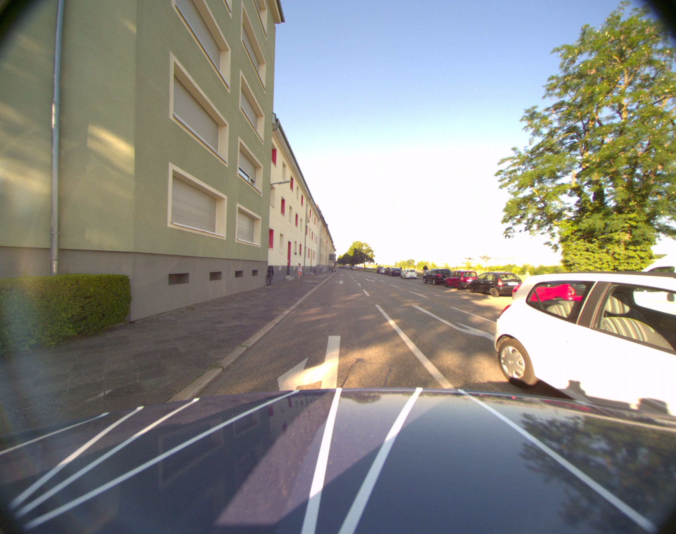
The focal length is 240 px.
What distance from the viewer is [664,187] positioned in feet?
39.7

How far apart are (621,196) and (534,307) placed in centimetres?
1483

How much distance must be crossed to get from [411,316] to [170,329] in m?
6.67

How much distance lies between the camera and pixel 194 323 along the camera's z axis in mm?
6292

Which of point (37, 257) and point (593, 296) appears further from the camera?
point (37, 257)

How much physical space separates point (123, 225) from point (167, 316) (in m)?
2.64

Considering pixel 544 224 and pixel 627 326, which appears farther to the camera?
pixel 544 224

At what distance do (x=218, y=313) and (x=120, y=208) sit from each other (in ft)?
12.3

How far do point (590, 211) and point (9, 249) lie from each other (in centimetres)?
2364

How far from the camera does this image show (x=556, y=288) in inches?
111

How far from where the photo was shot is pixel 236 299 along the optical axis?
1019 centimetres

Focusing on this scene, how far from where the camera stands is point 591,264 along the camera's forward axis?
14155 mm

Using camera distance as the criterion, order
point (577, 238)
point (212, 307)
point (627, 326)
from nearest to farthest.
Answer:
point (627, 326), point (212, 307), point (577, 238)

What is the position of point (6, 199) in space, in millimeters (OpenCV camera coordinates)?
(-6011, -1259, 4291)

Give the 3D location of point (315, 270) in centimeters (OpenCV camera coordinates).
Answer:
(-410, 8, 4107)

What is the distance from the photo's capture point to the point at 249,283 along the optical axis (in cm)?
1229

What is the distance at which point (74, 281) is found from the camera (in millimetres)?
4821

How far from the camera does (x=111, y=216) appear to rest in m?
5.08

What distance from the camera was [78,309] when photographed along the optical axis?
13.6ft

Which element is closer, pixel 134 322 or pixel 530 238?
pixel 134 322

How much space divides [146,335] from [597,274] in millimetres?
21377

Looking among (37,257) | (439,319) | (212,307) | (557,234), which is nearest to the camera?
(37,257)

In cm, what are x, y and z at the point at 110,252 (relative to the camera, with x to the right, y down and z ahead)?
(-490, -36, 508)
